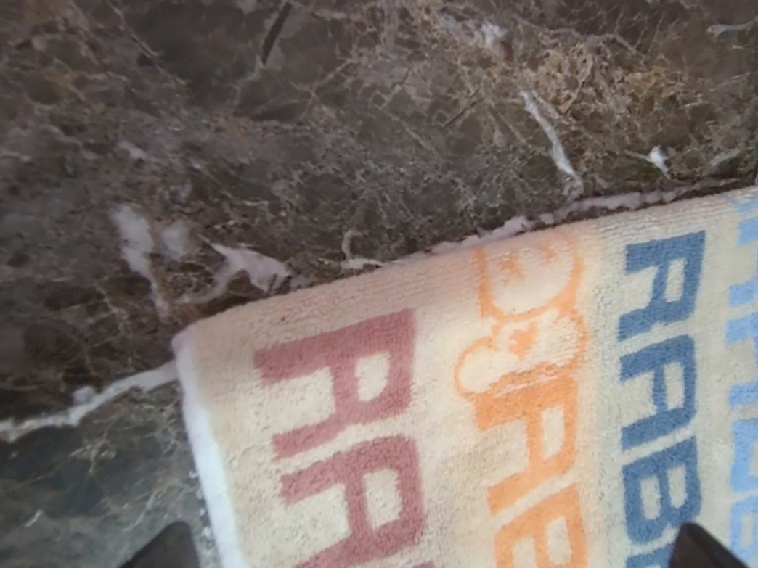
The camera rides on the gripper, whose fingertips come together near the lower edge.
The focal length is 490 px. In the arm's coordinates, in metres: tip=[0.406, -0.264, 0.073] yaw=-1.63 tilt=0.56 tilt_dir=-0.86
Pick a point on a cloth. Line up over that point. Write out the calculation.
Cloth: pixel (469, 426)
Going straight down, the gripper lands at: (346, 440)
Offset right in the image ~ 0.040 m
Offset up in the image ~ -0.003 m
Image right, in the arm's axes = (cos(yaw), sin(yaw)) = (cos(-1.63), sin(-1.63)) = (-0.059, -0.998)
Image up, in the arm's axes = (-sin(yaw), cos(yaw)) = (0.998, -0.059)
Move = offset right * image right + offset up * image up = 0.040 * (-0.059, -0.998) + (-0.003) * (0.998, -0.059) = (-0.005, -0.040) m
Target = tip + move = (0.406, -0.264) + (-0.005, -0.040) = (0.401, -0.304) m
Length of the move = sqrt((-0.005)**2 + (-0.040)**2) = 0.040 m
Lined up before moving (within 0.02 m)? 0.040 >= 0.02, so no
